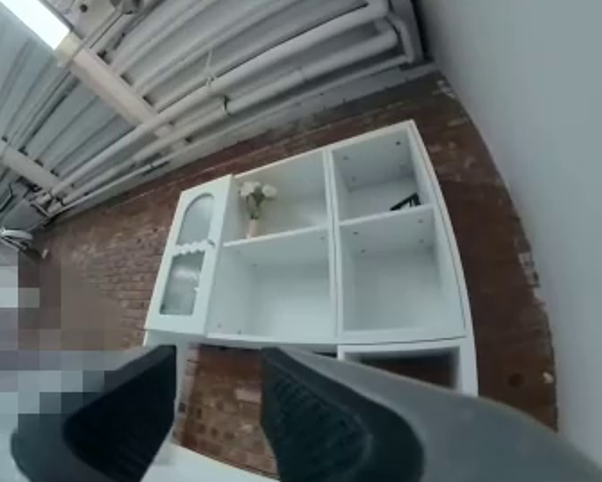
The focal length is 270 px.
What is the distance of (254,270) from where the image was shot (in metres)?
1.172

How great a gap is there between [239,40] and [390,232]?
1594 millimetres

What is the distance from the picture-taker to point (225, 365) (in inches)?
44.11

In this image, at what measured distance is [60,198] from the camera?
2409mm

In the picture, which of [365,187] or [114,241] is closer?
[365,187]

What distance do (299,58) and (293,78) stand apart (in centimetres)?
12.6

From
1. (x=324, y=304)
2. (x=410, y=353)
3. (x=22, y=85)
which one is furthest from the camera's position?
(x=22, y=85)

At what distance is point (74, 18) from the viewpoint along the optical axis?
1068mm

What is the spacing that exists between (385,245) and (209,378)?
0.914m

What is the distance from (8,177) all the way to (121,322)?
365.9cm

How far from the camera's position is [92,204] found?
252.2 cm

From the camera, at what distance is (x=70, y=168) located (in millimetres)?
2483

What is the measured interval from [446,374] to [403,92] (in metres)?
1.376

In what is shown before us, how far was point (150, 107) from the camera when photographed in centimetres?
182.5

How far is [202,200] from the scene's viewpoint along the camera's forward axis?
1154 mm

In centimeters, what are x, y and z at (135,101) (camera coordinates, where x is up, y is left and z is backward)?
(111.5, 126.3, -169.9)

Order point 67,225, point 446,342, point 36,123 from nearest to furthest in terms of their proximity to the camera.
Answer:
point 446,342 → point 36,123 → point 67,225

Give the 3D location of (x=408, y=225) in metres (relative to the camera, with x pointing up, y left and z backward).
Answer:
(0.041, -0.325, -0.838)

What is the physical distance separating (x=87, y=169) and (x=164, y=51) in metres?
1.336

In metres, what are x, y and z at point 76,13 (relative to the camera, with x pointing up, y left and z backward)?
(1.587, 1.437, -1.045)

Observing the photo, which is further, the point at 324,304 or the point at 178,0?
the point at 178,0

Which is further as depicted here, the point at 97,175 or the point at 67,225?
the point at 67,225

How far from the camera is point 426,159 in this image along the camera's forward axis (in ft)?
2.723
